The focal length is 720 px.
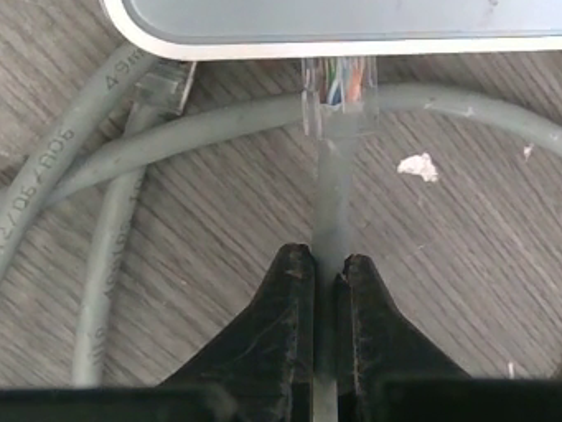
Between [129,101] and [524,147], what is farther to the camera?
[524,147]

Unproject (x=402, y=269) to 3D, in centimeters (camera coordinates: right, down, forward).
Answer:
(3.0, 1.4, 17.1)

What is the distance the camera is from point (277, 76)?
0.496 feet

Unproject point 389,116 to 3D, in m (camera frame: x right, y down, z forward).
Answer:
(0.025, -0.021, 0.157)

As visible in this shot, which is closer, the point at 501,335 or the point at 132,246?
the point at 132,246

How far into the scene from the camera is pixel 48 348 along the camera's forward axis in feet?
0.53

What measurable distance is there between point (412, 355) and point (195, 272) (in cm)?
8.3

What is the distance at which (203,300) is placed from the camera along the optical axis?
165mm

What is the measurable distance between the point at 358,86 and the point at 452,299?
0.250 feet

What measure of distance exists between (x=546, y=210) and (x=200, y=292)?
0.283 ft

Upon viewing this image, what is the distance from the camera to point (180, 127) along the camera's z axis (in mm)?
143

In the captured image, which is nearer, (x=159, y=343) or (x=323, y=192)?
(x=323, y=192)

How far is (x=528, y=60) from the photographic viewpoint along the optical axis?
0.520 feet

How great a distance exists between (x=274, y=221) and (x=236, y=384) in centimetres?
8.4

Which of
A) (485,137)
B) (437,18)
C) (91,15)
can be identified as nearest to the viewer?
(437,18)

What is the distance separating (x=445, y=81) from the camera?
15.7cm

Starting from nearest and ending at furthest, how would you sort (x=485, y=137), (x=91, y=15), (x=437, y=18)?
(x=437, y=18) → (x=91, y=15) → (x=485, y=137)

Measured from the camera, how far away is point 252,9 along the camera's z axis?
4.32 inches

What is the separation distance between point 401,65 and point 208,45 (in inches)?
2.28

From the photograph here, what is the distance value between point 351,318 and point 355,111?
0.130 feet

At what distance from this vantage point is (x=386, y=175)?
162 millimetres

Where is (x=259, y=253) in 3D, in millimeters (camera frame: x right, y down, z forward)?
(-4, 9, 163)

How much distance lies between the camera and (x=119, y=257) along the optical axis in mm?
153
